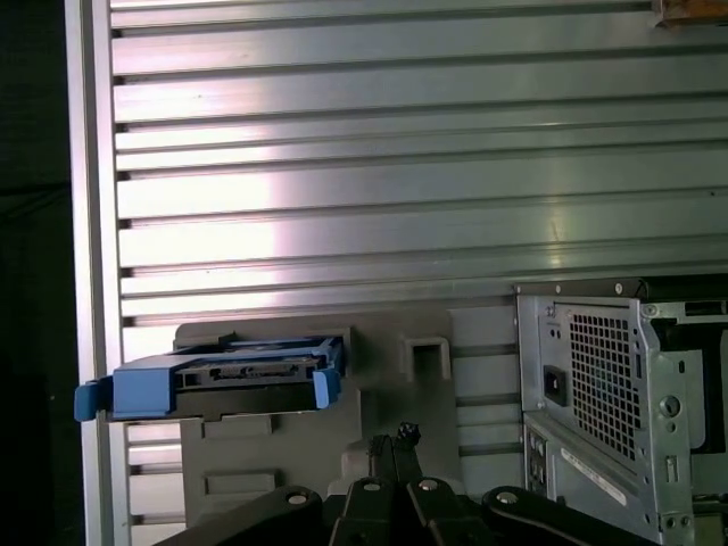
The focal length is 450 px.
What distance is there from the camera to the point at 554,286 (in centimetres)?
28.1

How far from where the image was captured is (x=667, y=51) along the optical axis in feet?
1.214

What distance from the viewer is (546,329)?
1.099 ft

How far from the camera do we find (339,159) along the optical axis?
36.6 cm

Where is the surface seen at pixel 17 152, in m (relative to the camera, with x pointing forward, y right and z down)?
(1.181, -0.920, -0.332)

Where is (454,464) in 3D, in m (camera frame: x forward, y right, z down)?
(0.355, 0.072, 0.148)

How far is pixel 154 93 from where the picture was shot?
1.202 feet

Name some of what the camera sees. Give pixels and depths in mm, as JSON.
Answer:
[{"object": "disk", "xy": [217, 381], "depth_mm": 208}]

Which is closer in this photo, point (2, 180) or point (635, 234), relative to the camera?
point (635, 234)

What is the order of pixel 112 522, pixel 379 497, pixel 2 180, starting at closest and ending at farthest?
1. pixel 379 497
2. pixel 112 522
3. pixel 2 180

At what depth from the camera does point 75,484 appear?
3.747ft

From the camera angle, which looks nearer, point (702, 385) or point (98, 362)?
point (702, 385)

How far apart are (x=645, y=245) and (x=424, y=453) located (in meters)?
0.248

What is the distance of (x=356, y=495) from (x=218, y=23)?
15.25 inches

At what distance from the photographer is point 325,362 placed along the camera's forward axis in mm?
223

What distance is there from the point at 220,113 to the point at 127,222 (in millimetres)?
117

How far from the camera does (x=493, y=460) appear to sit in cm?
36.0

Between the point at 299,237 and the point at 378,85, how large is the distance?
13.9cm
